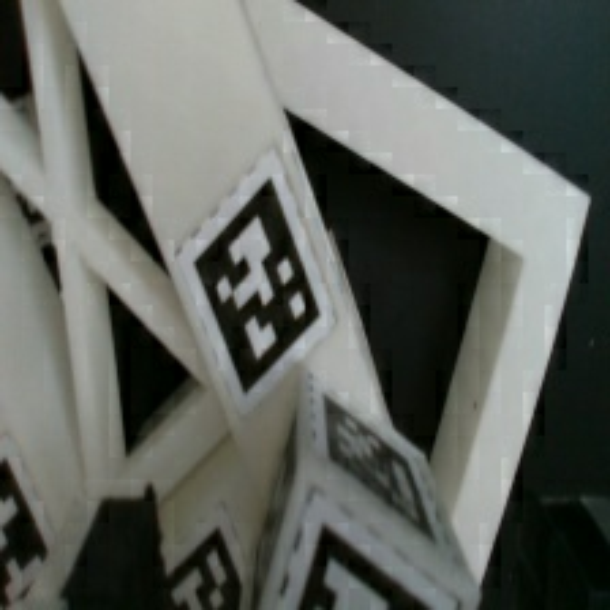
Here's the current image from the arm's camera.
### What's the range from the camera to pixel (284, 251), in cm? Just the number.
9.0

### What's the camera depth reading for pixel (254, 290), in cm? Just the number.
9.1

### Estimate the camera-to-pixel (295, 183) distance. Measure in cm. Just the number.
8.9

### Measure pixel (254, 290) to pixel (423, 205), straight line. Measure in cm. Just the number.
11.9

